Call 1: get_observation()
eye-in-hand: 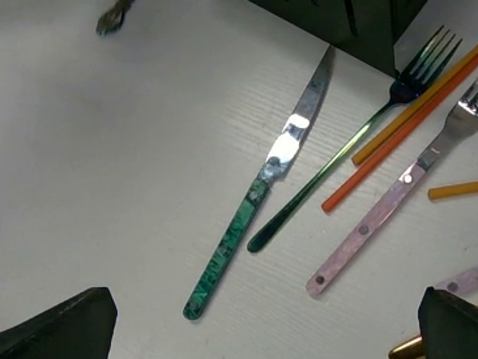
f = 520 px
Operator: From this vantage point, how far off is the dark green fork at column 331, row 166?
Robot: ~375mm
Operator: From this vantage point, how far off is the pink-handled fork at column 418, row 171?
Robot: ~349mm
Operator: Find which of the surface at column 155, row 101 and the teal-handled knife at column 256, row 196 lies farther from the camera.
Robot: The surface at column 155, row 101
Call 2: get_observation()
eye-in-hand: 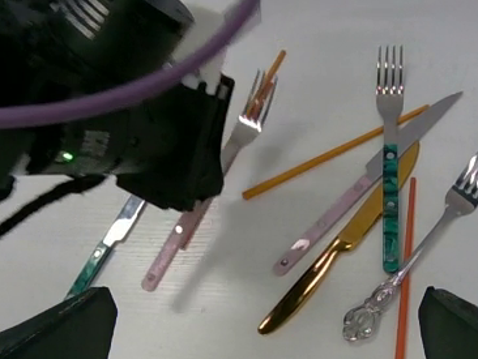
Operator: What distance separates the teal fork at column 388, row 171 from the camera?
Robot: ~433mm
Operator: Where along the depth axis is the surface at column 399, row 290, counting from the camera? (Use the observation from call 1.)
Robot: ~334mm
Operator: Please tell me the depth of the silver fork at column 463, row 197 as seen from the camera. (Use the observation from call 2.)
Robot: ~412mm
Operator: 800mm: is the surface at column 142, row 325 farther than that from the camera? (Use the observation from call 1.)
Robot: No
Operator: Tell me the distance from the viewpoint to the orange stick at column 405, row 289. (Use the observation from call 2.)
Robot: ~396mm
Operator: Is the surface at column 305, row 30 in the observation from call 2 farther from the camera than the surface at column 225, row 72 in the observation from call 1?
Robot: Yes
